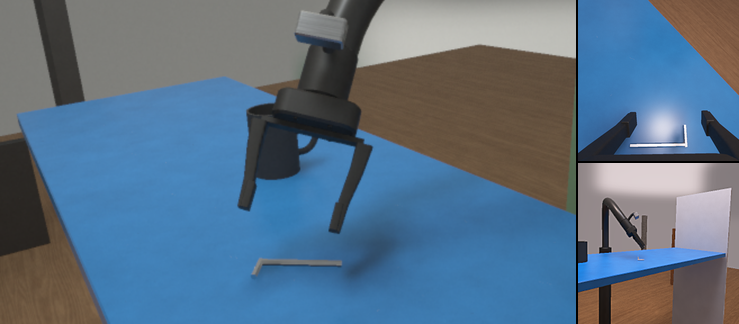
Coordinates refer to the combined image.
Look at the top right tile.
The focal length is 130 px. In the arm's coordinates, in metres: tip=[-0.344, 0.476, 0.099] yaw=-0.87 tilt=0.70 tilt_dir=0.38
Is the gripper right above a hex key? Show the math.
Hex key: pixel (663, 144)
Going straight down, the gripper lands at: (660, 126)
Error right in the picture ≈ 0.004 m
Error up in the picture ≈ -0.026 m
Picture right, in the arm's axes = (cos(yaw), sin(yaw)) = (cos(-0.87), sin(-0.87)) = (0.645, -0.764)
Picture up, in the arm's axes = (-sin(yaw), cos(yaw)) = (0.764, 0.645)
Move = error right × picture right + error up × picture up = 0.004 × (0.645, -0.764) + (-0.026) × (0.764, 0.645) = (-0.017, -0.020) m
New position = tip + move = (-0.344, 0.476) + (-0.017, -0.020) = (-0.361, 0.456) m
Length of the move = √((-0.017)² + (-0.020)²) = 0.026 m
Lined up (within 0.02 m)? 0.026 ≥ 0.02, so no
